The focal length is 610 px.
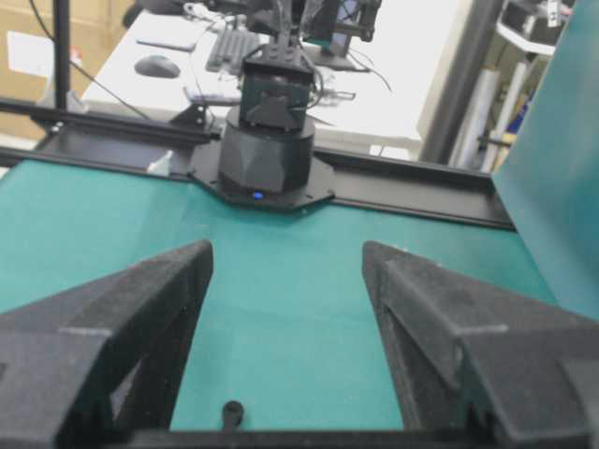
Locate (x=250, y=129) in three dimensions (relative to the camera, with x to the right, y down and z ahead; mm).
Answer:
(-43, -112, 747)

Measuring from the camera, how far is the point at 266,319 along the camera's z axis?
601 mm

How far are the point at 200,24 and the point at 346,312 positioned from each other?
93.9 centimetres

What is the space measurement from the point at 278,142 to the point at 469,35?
3.704 ft

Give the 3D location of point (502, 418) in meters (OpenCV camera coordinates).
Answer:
(0.029, 0.026, 0.086)

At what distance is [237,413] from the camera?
1.618 feet

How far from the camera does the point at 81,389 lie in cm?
8.5

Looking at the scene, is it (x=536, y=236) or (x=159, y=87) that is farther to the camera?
(x=159, y=87)

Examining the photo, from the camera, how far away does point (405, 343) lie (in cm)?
13.6

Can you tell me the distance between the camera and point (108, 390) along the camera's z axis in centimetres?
9.0

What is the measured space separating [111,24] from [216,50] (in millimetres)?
492

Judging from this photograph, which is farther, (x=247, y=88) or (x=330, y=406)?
(x=247, y=88)

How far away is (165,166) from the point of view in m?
0.78

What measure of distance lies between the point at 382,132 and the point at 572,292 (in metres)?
0.47

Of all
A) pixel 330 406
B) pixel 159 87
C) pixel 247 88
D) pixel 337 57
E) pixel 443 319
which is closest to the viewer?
pixel 443 319

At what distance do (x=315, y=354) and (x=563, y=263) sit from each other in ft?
1.07

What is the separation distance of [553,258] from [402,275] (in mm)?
677

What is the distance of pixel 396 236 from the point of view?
0.76m

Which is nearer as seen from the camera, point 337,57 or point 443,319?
point 443,319

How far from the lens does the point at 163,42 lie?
1.24 m

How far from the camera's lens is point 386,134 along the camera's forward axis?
106.9 centimetres

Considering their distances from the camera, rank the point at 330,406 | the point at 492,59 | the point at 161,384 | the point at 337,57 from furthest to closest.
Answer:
the point at 492,59 → the point at 337,57 → the point at 330,406 → the point at 161,384

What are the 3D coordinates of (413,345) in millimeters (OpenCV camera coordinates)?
(26, 25, 134)
